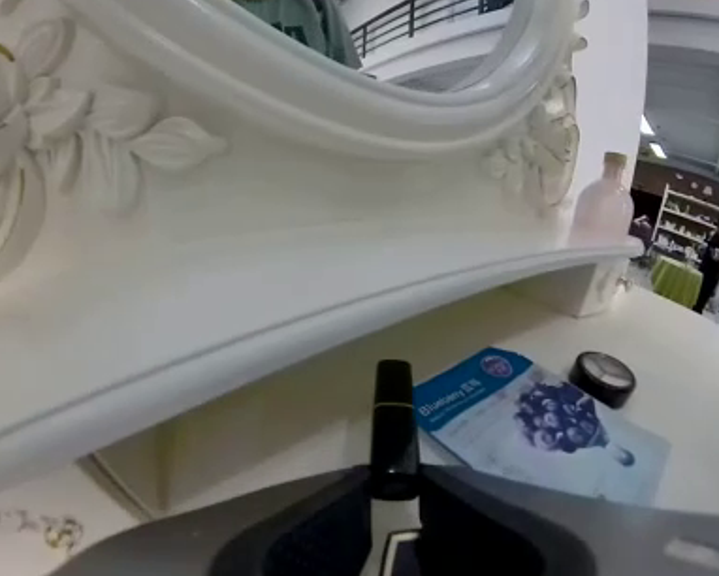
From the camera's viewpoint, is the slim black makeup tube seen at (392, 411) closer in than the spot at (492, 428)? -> yes
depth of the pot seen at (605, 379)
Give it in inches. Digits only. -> 6.0
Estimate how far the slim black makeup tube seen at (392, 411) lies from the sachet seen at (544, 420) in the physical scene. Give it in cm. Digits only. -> 10.4
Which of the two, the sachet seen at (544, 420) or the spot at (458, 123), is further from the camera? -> spot at (458, 123)
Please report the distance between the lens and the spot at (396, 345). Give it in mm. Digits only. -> 225
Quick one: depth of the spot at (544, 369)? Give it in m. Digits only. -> 0.185
